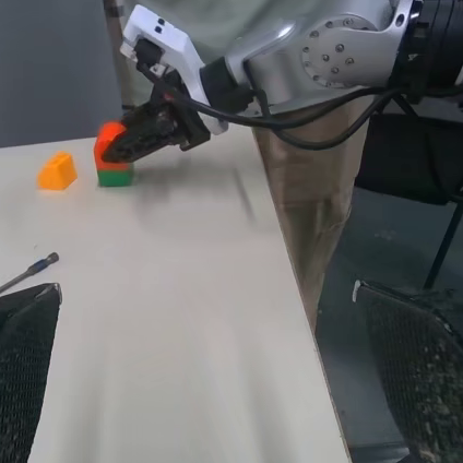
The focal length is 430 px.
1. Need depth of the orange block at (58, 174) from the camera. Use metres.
That's 0.437 metres.
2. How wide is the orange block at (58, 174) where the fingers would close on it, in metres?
Close to 0.042 metres.
